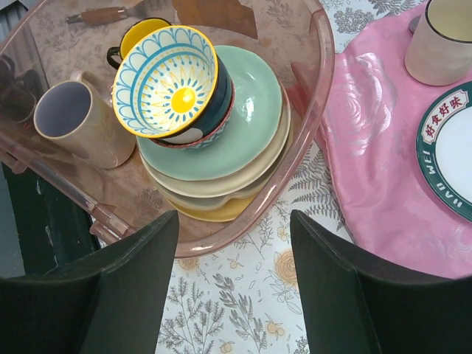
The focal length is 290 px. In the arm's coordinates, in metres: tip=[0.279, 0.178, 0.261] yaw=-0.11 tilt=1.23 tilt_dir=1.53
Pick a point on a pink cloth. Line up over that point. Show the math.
Pink cloth: at (397, 219)
Spot straight below the gripper: (272, 258)
Error right in the picture ≈ 0.151 m
Error up in the picture ≈ 0.042 m
Picture right, in the arm's axes = (cos(yaw), sin(yaw)) = (cos(-0.11), sin(-0.11)) = (0.994, -0.110)
Picture up, in the arm's axes = (-sin(yaw), cos(yaw)) = (0.110, 0.994)
Move = error right · picture right + error up · picture up = 0.151 · (0.994, -0.110) + 0.042 · (0.110, 0.994) = (0.155, 0.025) m
Target = tip + move = (0.279, 0.178) + (0.155, 0.025) = (0.434, 0.203) m
Distance to move = √(0.155² + 0.025²) = 0.157 m
Lined up already (within 0.02 m)? 0.157 ≥ 0.02, so no
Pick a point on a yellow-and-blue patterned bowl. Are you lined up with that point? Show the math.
Yellow-and-blue patterned bowl: at (166, 79)
Spot straight below the gripper: (272, 258)
Error right in the picture ≈ -0.106 m
Error up in the picture ≈ 0.193 m
Picture right, in the arm's axes = (cos(yaw), sin(yaw)) = (cos(-0.11), sin(-0.11)) = (0.994, -0.110)
Picture up, in the arm's axes = (-sin(yaw), cos(yaw)) = (0.110, 0.994)
Move = error right · picture right + error up · picture up = -0.106 · (0.994, -0.110) + 0.193 · (0.110, 0.994) = (-0.084, 0.204) m
Target = tip + move = (0.279, 0.178) + (-0.084, 0.204) = (0.195, 0.382) m
Distance to move = √((-0.084)² + 0.204²) = 0.221 m
Lined up (within 0.02 m)? 0.221 ≥ 0.02, so no
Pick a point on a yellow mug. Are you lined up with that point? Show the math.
Yellow mug: at (141, 29)
Spot straight below the gripper: (272, 258)
Error right in the picture ≈ -0.176 m
Error up in the picture ≈ 0.328 m
Picture right, in the arm's axes = (cos(yaw), sin(yaw)) = (cos(-0.11), sin(-0.11)) = (0.994, -0.110)
Picture up, in the arm's axes = (-sin(yaw), cos(yaw)) = (0.110, 0.994)
Move = error right · picture right + error up · picture up = -0.176 · (0.994, -0.110) + 0.328 · (0.110, 0.994) = (-0.139, 0.345) m
Target = tip + move = (0.279, 0.178) + (-0.139, 0.345) = (0.140, 0.523) m
Distance to move = √((-0.139)² + 0.345²) = 0.372 m
Lined up (within 0.02 m)? 0.372 ≥ 0.02, so no
